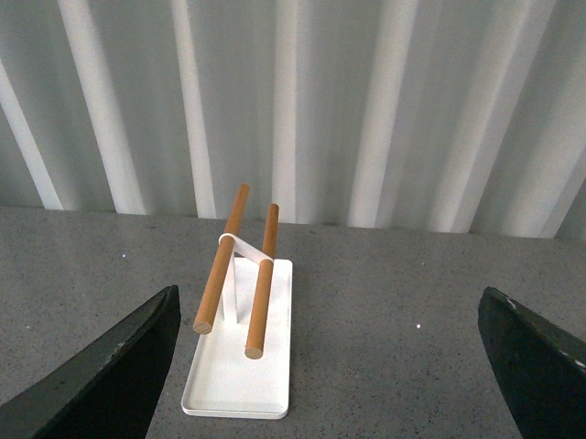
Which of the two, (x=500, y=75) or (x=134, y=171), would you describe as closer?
(x=500, y=75)

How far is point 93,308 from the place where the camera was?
47.2 cm

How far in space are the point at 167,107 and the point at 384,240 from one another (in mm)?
436

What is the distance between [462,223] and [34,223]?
30.54 inches

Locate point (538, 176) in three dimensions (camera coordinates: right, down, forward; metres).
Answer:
(0.415, -0.082, 0.611)

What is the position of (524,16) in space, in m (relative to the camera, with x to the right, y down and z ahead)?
(0.301, -0.271, 0.471)

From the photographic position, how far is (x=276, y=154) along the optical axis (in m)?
0.62

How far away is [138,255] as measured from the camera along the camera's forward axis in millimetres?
576

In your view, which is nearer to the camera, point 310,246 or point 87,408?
point 87,408

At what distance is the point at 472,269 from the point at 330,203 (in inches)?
10.56

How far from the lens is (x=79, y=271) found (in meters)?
0.54

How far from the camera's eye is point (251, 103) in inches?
23.54

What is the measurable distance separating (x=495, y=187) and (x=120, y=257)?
64.5 cm

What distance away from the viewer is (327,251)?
61.3 cm

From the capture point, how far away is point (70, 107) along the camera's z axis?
60.7 centimetres

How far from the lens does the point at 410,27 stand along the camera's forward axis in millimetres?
491

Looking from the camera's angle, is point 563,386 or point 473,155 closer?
point 563,386
